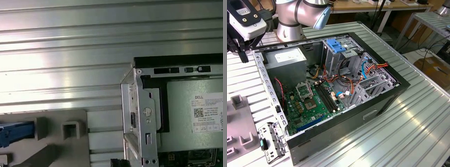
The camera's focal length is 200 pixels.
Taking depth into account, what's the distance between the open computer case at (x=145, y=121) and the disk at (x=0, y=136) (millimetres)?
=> around 161 mm
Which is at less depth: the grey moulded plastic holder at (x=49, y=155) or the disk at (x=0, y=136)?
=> the disk
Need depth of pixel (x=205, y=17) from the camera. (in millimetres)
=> around 391 mm
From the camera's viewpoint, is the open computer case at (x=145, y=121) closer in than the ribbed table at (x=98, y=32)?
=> yes
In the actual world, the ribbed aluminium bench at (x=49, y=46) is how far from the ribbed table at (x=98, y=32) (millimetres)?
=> around 99 mm
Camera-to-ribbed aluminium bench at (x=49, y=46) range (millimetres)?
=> around 374 mm
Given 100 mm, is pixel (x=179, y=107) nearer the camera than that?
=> no
